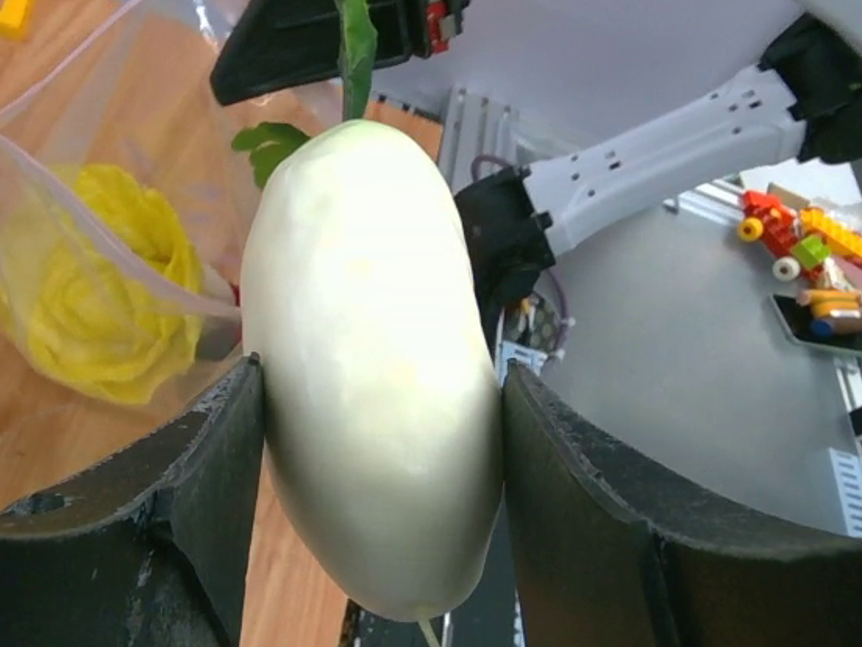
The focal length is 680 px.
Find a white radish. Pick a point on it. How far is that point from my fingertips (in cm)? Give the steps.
Where the fingertips would meet: at (386, 371), depth ≈ 14.9 cm
White radish: at (359, 305), depth ≈ 13.8 cm
Ahead = object depth - fingertip depth = 13.8 - 14.9 = -1.1 cm
Right of the fingertips ≈ -0.5 cm
Down from the fingertips ≈ -1.5 cm
Distance = √(ahead² + right² + down²) = √((-1.1)² + (-0.5)² + (-1.5)²) = 1.9 cm
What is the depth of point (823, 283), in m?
0.81
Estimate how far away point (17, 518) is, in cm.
6.7
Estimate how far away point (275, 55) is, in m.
0.27
